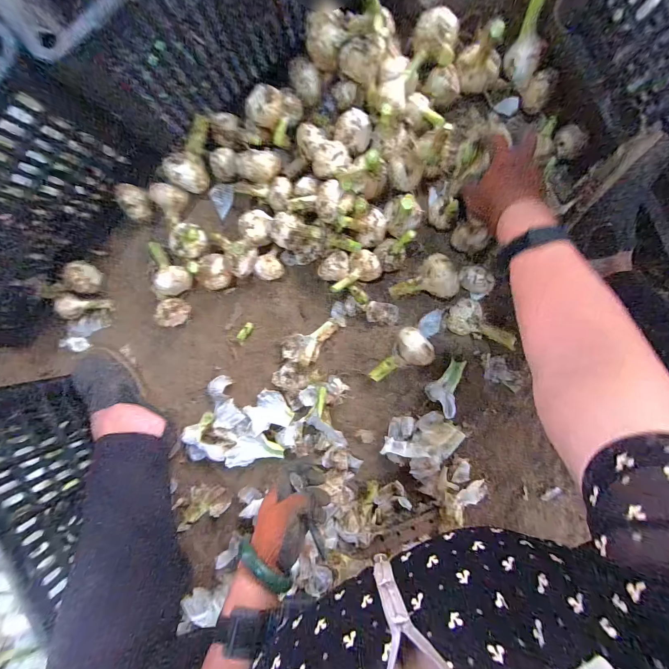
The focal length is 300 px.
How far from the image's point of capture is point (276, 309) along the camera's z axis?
20.86 inches

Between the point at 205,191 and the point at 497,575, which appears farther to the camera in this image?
the point at 205,191

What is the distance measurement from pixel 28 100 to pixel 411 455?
2.228ft

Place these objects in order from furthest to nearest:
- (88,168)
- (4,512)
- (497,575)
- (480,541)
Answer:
(88,168), (4,512), (480,541), (497,575)

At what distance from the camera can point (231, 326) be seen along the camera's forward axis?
0.535 m

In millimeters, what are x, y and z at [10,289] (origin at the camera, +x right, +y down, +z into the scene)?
(-514, -72, 492)

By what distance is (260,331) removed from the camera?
542 mm

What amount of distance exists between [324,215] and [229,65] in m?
0.248

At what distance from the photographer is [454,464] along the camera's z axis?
1.739 feet

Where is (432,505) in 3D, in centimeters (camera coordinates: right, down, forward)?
(17.1, 29.6, 52.4)

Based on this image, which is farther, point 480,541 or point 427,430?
point 427,430

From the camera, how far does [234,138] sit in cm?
47.3

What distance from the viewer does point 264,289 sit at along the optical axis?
1.722 ft

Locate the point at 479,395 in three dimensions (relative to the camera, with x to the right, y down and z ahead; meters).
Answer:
(0.250, 0.104, 0.518)

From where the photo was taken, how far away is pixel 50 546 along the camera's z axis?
15.89 inches

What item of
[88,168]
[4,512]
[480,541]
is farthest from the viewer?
[88,168]

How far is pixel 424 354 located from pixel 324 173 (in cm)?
30.7

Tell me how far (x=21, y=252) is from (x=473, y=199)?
67.6 centimetres

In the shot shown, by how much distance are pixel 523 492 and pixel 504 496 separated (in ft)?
0.113

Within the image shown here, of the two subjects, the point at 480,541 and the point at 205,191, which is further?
the point at 205,191

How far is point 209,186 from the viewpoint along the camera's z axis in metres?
0.497

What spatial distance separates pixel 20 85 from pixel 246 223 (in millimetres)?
258

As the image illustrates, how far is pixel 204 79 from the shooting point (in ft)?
1.397
